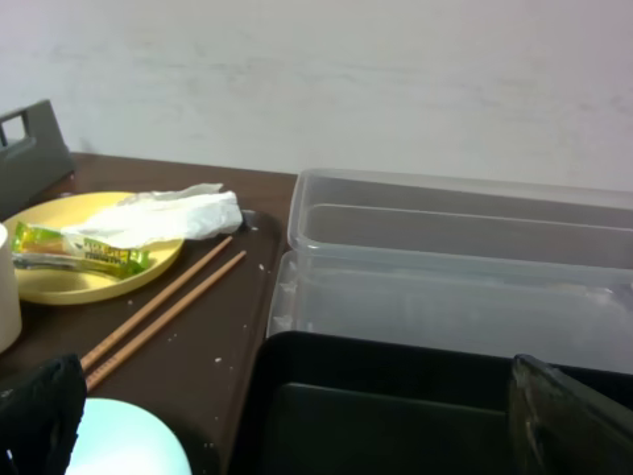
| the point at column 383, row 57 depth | 53.6cm. |
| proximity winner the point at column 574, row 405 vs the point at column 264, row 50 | The point at column 574, row 405. |
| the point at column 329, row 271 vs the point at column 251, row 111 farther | The point at column 251, row 111. |
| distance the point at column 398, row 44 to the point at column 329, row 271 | 30.5cm. |
